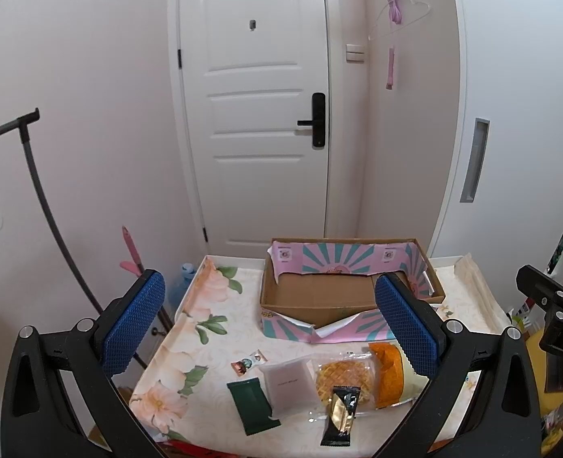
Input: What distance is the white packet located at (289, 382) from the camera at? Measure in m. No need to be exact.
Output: about 0.34 meters
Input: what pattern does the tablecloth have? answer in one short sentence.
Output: it has big peach-pink flowers with green leaves on a pale background.
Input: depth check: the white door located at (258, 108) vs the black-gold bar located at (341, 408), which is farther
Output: the white door
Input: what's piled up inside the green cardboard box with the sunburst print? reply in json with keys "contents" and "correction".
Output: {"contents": "nothing, it looks empty", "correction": "the box is brown cardboard with pink and teal printed flaps, not green"}
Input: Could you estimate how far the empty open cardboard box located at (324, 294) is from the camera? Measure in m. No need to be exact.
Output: about 0.50 meters
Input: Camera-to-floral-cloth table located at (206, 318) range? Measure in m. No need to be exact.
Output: about 0.45 meters
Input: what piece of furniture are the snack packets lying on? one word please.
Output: table
